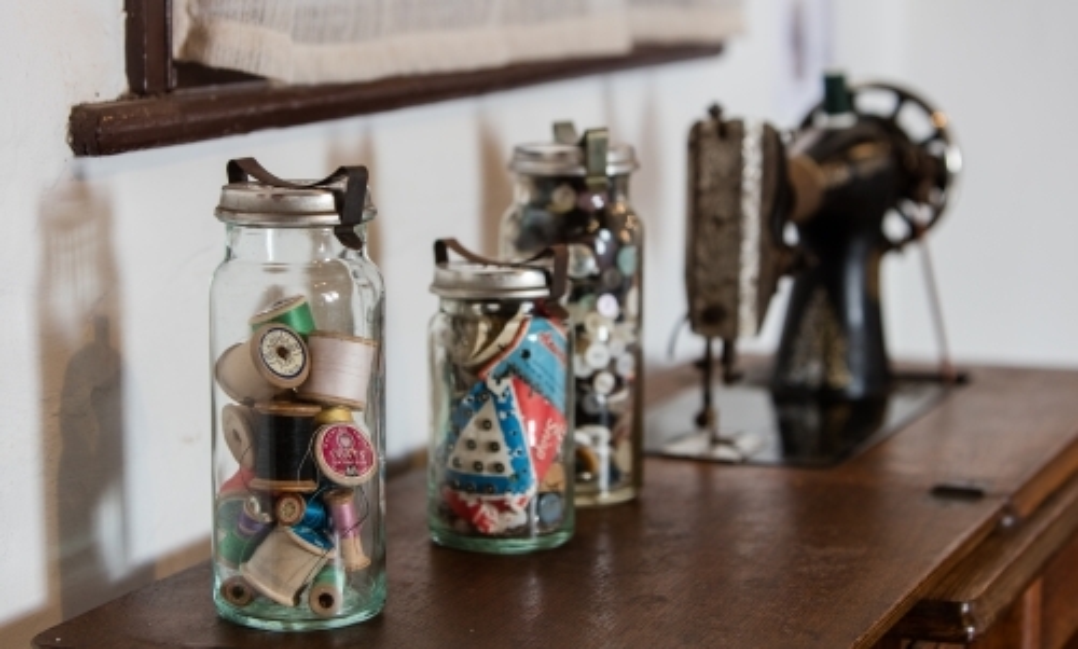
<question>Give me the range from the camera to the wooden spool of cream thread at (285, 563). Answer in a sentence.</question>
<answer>The distance from the camera to the wooden spool of cream thread at (285, 563) is 124.0 centimeters.</answer>
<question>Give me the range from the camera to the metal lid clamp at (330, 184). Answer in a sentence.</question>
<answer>The distance from the camera to the metal lid clamp at (330, 184) is 124.9 centimeters.</answer>
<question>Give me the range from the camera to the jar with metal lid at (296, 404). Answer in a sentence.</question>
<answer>The distance from the camera to the jar with metal lid at (296, 404) is 123.3 centimeters.</answer>
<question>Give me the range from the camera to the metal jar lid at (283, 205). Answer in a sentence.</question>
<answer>The distance from the camera to the metal jar lid at (283, 205) is 122.9 centimeters.</answer>
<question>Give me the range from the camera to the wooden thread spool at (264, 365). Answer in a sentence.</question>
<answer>The distance from the camera to the wooden thread spool at (264, 365) is 122.4 centimeters.</answer>
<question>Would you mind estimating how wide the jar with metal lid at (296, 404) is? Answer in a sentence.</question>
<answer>The real-world width of the jar with metal lid at (296, 404) is close to 8.2 centimeters.</answer>
